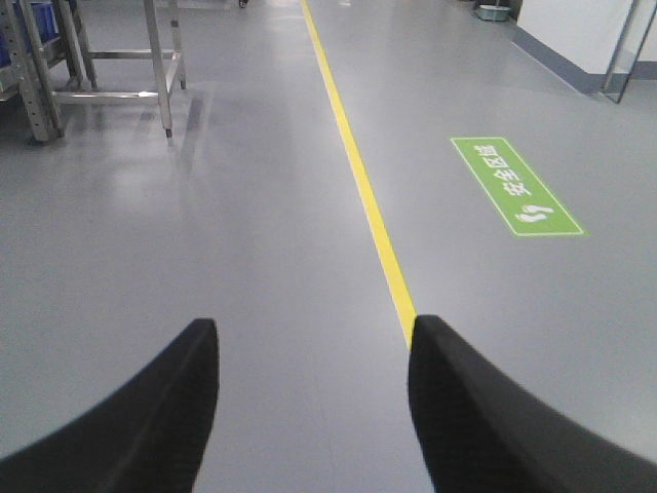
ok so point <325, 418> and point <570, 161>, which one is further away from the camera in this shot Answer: point <570, 161>
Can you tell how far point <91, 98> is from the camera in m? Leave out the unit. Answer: 2.20
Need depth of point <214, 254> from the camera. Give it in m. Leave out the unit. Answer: 1.66
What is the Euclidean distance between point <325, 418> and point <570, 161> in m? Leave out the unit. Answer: 1.75
